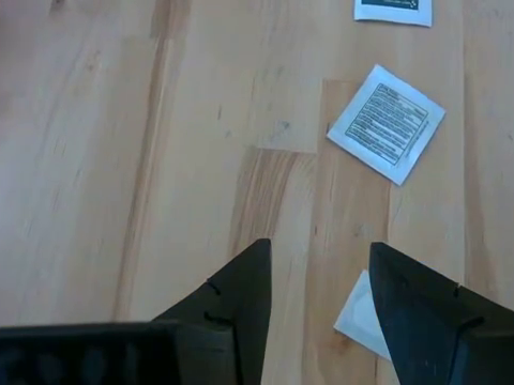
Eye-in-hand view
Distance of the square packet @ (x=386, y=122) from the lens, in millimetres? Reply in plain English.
In camera coordinates, the square packet @ (x=386, y=122) has a depth of 205 mm.

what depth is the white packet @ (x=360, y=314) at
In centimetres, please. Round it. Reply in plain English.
The white packet @ (x=360, y=314) sits 18 cm from the camera.

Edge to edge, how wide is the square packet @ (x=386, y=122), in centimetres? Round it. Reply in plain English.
The breadth of the square packet @ (x=386, y=122) is about 5 cm.

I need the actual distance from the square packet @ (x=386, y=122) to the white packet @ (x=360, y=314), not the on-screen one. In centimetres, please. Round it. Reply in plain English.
The distance from the square packet @ (x=386, y=122) to the white packet @ (x=360, y=314) is 11 cm.

